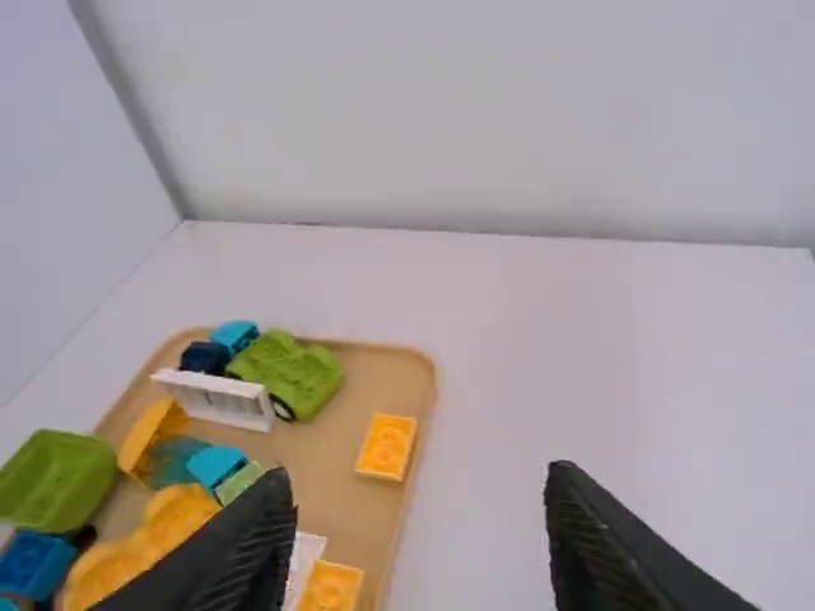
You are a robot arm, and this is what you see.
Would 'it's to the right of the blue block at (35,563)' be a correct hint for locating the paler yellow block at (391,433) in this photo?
yes
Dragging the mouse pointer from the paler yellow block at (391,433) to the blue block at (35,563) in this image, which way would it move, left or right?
left
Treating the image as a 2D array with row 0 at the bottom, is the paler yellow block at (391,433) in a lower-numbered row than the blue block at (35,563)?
no
